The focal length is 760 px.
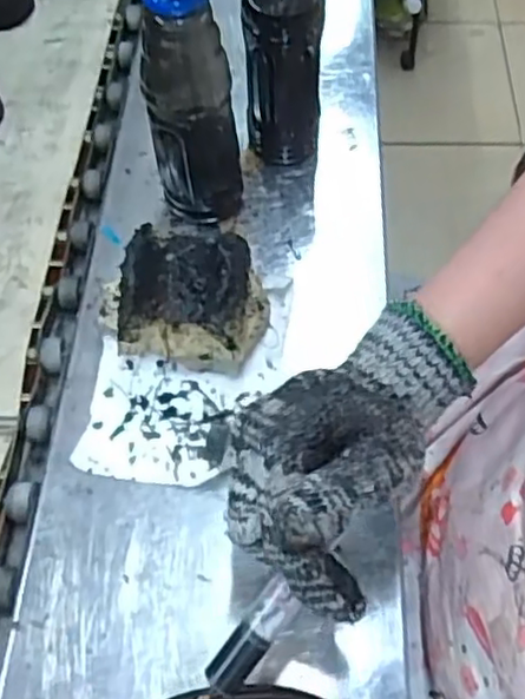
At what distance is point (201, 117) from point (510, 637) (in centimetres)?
35.9

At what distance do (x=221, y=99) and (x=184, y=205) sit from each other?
0.344ft

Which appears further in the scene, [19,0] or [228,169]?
[19,0]

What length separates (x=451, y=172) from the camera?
1.56 m

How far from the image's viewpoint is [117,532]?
49.9 cm

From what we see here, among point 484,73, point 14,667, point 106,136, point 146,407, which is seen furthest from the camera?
point 484,73

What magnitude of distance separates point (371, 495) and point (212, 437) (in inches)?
7.93

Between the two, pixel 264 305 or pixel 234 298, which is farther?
pixel 264 305

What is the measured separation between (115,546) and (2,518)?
93mm

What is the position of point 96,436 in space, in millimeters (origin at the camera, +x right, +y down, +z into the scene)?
(-109, 55, 520)

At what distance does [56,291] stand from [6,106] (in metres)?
0.22

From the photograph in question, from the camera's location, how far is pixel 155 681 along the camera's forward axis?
459mm

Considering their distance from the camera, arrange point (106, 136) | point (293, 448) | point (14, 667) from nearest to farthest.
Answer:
point (293, 448)
point (14, 667)
point (106, 136)

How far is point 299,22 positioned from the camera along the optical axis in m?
0.50

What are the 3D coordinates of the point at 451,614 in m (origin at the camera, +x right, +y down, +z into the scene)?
(0.107, 0.147, 0.450)

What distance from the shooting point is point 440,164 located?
5.070ft

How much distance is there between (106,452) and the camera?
0.52 metres

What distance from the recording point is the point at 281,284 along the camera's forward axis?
0.56 metres

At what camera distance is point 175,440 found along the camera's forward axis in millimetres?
521

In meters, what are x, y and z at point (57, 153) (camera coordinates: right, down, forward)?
(-0.186, -0.179, 0.682)

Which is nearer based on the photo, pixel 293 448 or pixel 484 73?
pixel 293 448

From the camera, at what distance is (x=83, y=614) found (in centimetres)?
47.9

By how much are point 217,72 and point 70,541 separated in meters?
0.31
